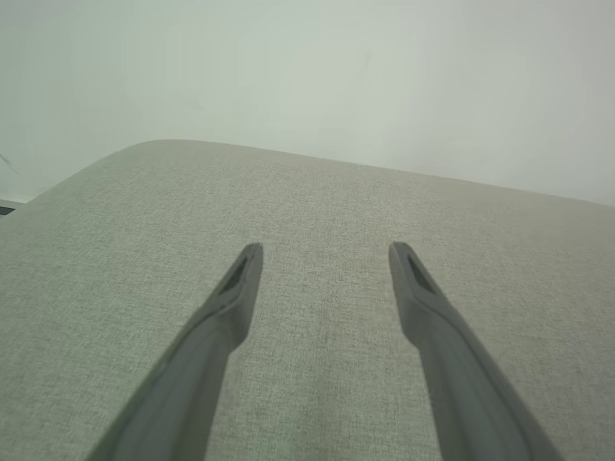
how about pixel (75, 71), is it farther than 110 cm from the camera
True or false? False.
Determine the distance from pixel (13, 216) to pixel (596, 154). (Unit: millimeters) 916 mm.
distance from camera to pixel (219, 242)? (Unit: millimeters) 269 mm.
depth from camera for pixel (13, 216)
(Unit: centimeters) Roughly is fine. 30 cm.
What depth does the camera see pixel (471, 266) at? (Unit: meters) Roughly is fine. 0.26 m.
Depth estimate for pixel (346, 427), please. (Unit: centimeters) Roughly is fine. 16 cm.
